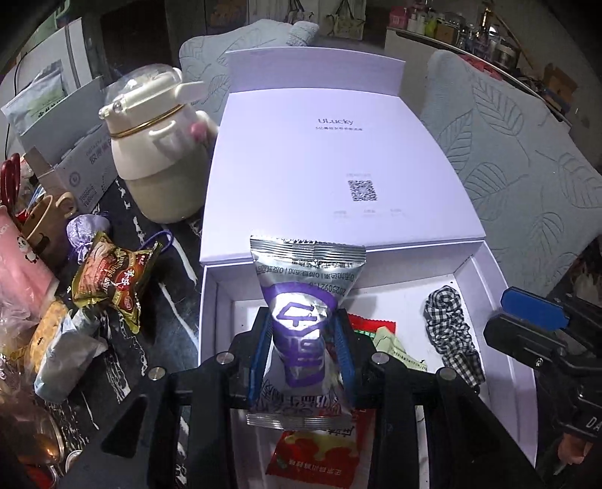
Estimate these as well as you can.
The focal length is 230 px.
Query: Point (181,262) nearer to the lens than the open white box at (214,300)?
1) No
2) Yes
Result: 1) No
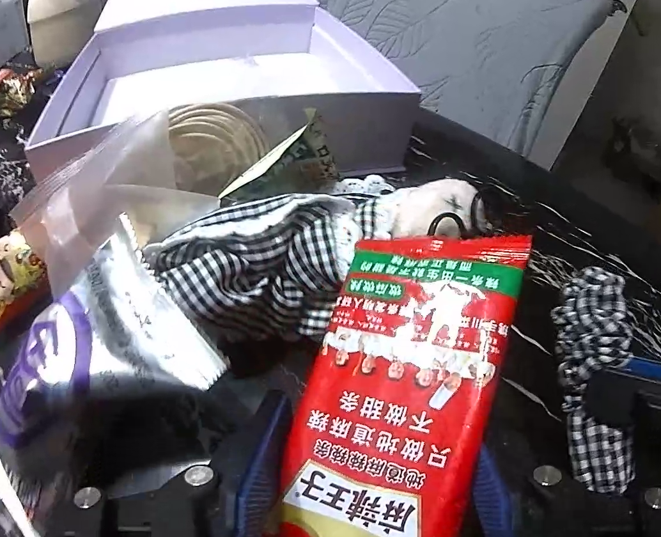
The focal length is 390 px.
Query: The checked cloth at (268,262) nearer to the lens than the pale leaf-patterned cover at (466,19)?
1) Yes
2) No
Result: 1) Yes
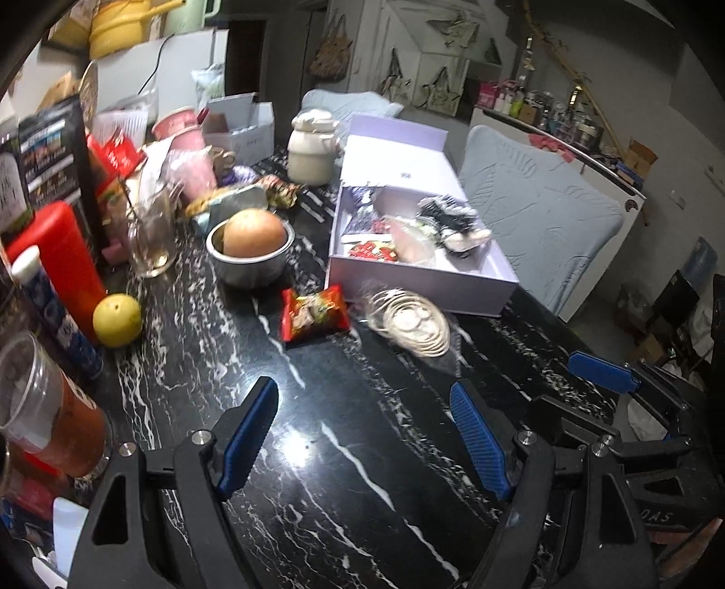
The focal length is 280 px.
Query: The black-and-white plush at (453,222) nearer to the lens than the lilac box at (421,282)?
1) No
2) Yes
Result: 1) No
